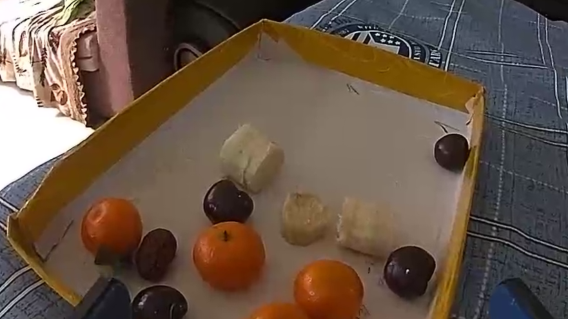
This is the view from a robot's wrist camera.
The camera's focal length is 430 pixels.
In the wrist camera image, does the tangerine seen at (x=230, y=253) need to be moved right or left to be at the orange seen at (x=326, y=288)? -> right
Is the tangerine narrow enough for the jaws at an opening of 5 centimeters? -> Yep.
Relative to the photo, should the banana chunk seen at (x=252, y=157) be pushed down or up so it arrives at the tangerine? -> down
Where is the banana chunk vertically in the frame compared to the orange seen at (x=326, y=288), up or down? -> up
